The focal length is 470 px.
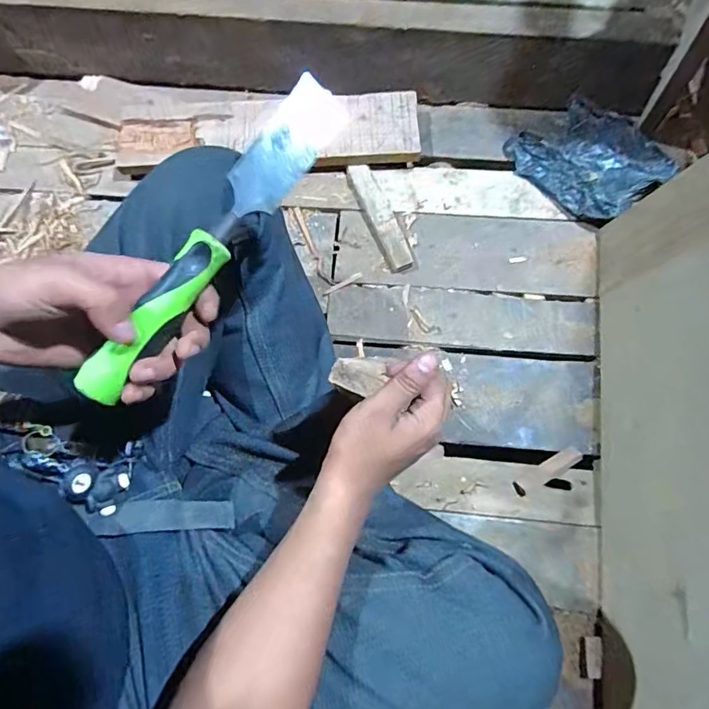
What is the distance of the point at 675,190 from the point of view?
0.579 m

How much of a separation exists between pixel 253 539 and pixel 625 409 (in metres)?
0.469

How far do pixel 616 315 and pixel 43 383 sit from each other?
0.671 meters

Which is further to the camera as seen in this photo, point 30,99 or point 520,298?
point 30,99

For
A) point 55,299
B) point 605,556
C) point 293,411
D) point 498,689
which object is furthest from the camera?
point 605,556

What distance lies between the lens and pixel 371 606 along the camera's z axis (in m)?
0.348

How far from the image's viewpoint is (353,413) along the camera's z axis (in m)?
0.354

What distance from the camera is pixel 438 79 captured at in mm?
771

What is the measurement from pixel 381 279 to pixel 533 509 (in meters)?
0.379

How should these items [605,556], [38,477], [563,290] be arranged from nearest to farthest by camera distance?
1. [38,477]
2. [605,556]
3. [563,290]

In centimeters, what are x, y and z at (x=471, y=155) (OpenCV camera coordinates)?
(19.3, -32.8, 77.8)

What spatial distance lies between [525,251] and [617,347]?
0.195 meters

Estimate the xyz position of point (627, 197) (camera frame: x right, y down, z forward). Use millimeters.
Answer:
(403, -232, 699)

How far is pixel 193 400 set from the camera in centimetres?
53.1

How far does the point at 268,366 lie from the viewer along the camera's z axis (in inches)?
20.08

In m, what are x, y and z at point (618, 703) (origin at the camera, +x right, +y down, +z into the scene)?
(0.292, 0.385, 0.522)

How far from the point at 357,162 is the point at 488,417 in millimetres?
439

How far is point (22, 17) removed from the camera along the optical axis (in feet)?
2.466

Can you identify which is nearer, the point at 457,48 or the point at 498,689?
the point at 498,689

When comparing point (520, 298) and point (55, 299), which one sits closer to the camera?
point (55, 299)

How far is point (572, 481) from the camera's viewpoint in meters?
0.620

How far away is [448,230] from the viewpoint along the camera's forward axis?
0.737m

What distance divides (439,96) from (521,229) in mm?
273
